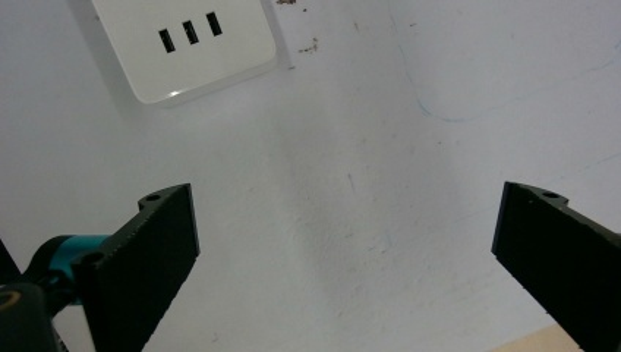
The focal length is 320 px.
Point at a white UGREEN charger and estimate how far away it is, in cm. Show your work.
Pixel: (192, 46)
Edge pixels: (116, 52), (276, 52)
Size in the image = 276 - 116 = 160 px
Real size ≈ 8.8 cm
Depth = focal length * real size / size in the image = 320 * 8.8 / 160 = 17.6 cm
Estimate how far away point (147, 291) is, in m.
0.073
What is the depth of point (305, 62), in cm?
21.3
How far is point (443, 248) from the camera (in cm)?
24.6
